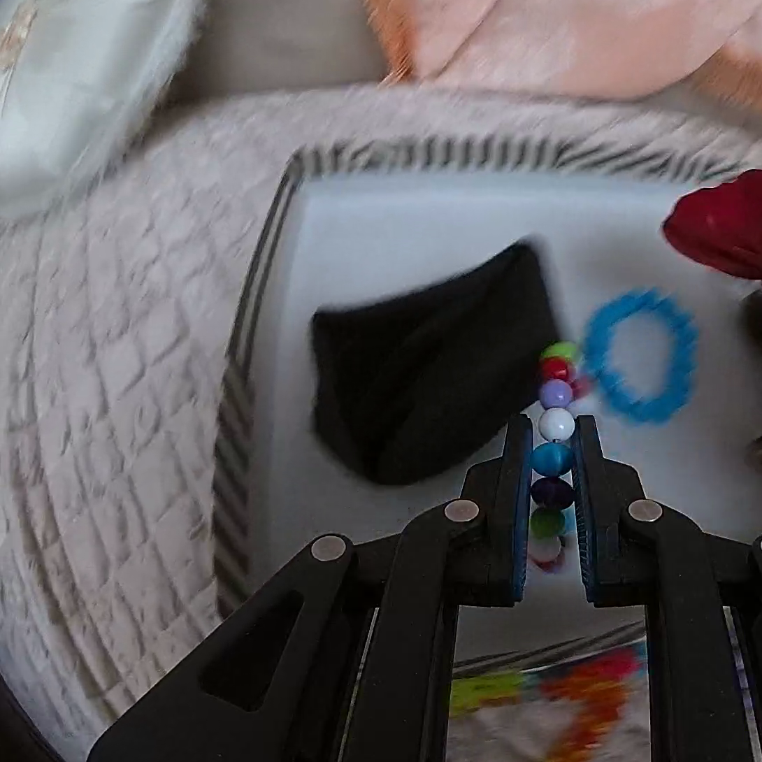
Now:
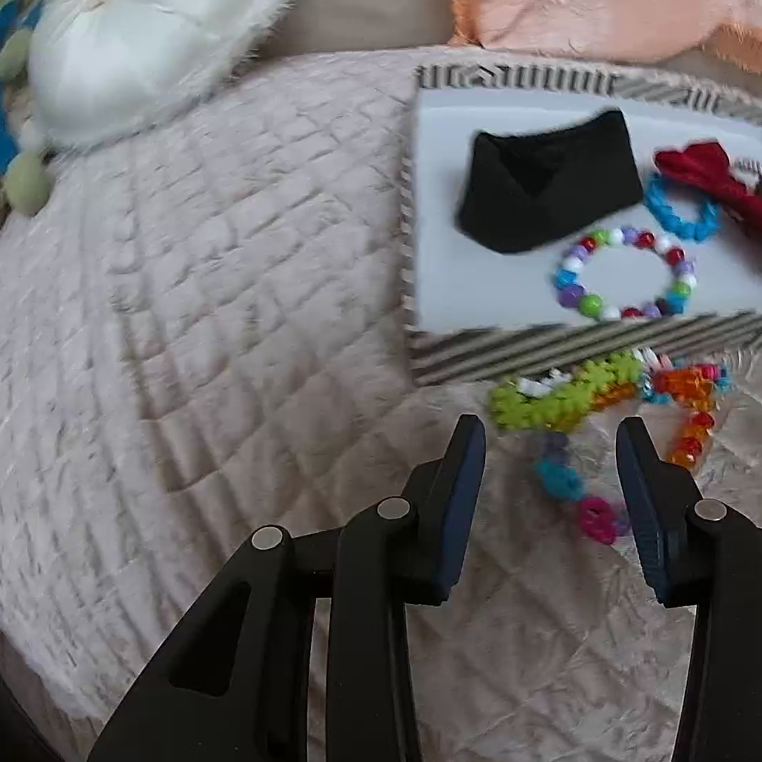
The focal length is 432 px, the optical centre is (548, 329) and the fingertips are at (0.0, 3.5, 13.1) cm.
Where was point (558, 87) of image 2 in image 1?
[482, 165]
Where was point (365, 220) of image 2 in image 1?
[217, 403]
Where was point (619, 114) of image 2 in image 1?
[532, 252]
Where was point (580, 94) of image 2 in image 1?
[513, 171]
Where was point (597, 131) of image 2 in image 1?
[490, 294]
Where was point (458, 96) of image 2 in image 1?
[349, 187]
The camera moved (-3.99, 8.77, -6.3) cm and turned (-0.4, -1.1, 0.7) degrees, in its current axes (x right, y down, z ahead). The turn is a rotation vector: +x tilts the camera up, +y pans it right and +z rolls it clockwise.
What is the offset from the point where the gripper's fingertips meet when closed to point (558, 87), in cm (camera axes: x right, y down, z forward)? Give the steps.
Same point in image 1: (482, 165)
Lens distortion: too large to triangulate
Depth by eye ~ 28.4 cm
Right of the camera ~ 0.8 cm
Down from the camera ~ -17.9 cm
Offset = (right, down, depth) - fingertips = (0.8, -17.9, 28.4) - (0.0, 3.5, 13.1) = (0.8, -21.4, 15.3) cm
Between the fingers? no
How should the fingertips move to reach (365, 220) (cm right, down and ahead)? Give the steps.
Same point in image 1: (217, 403)
Lens distortion: too large to triangulate
Depth by eye ~ 20.9 cm
Right of the camera ~ -9.7 cm
Down from the camera ~ -5.7 cm
Offset = (right, down, depth) - fingertips = (-9.7, -5.7, 20.9) - (0.0, 3.5, 13.1) = (-9.7, -9.2, 7.8) cm
Between the fingers? no
